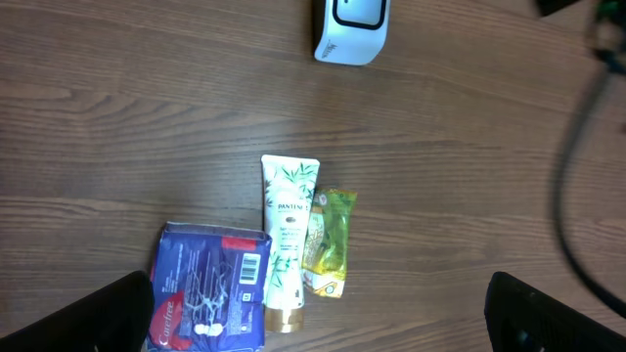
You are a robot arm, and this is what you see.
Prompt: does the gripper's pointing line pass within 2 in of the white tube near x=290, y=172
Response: No

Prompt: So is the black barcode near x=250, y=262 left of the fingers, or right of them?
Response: Left

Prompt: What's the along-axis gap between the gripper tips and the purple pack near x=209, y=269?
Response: 7.4 in

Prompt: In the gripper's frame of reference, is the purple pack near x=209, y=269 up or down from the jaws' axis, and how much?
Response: Down by 6.4 in

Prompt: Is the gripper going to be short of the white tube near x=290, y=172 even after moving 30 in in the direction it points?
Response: No

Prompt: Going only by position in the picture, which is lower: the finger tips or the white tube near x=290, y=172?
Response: The finger tips

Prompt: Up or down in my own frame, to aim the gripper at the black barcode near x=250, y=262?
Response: Down

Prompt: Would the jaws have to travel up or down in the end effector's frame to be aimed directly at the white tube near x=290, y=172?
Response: Down

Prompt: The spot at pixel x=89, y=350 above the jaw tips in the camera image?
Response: No

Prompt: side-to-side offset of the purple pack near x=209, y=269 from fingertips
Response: Left by 4.4 in

